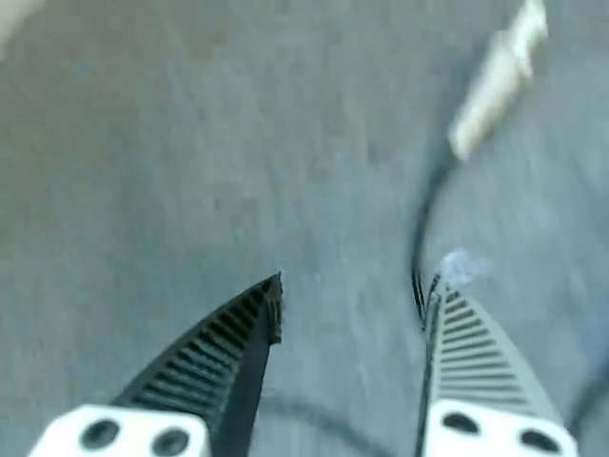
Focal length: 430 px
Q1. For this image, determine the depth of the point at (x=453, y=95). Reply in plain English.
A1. 7.3 inches or so.

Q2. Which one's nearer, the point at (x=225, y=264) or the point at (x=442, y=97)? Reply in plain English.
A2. The point at (x=442, y=97) is in front.

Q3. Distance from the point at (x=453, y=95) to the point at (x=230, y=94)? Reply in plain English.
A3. About 4.4 inches apart.

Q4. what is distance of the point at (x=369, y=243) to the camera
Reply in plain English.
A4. Depth: 7.8 inches.

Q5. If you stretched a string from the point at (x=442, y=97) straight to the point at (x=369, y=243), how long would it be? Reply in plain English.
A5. 2.8 inches

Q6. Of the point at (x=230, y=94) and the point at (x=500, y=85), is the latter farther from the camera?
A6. No.

